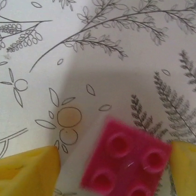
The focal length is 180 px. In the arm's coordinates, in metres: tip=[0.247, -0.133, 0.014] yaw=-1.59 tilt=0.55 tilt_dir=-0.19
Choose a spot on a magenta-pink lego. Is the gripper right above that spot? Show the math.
Magenta-pink lego: pixel (125, 159)
Going straight down, the gripper lands at: (113, 151)
Gap right in the image ≈ 0.003 m
Gap up in the image ≈ 0.000 m
Image right, in the arm's axes = (cos(yaw), sin(yaw)) = (cos(-1.59), sin(-1.59)) = (-0.019, -1.000)
Image up, in the arm's axes = (-sin(yaw), cos(yaw)) = (1.000, -0.019)
Move = gap right · image right + gap up · image up = 0.003 · (-0.019, -1.000) + 0.000 · (1.000, -0.019) = (0.000, -0.003) m
Target = tip + move = (0.247, -0.133) + (0.000, -0.003) = (0.247, -0.136) m
Length of the move = √(0.000² + (-0.003)²) = 0.003 m
Lined up (within 0.02 m)? 0.003 < 0.02, so yes
